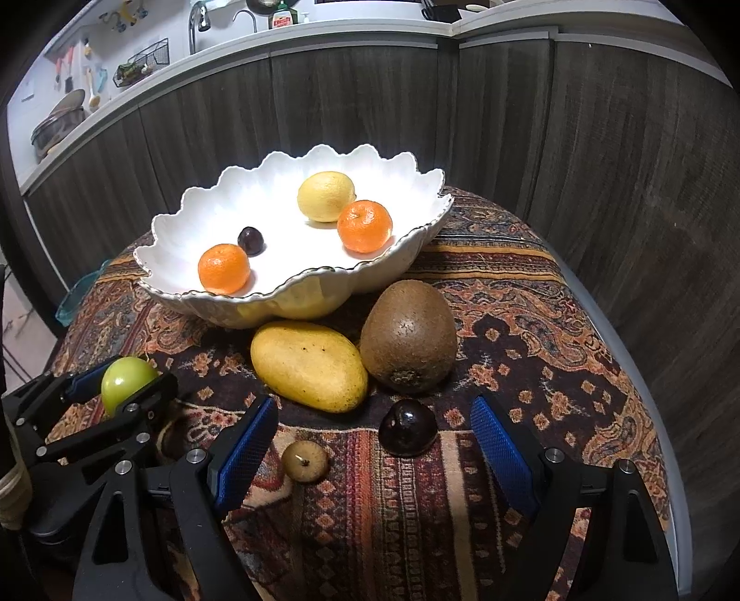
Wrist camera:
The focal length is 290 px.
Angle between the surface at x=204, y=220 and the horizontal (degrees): 53°
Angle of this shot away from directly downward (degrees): 47°
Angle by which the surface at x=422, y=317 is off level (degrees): 15°
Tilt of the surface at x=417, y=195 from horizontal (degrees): 52°
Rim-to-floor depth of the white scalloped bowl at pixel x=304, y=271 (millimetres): 63 mm
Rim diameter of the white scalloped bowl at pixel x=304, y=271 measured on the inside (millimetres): 277 mm
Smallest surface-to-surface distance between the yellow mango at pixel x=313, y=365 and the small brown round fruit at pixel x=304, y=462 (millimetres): 18 mm
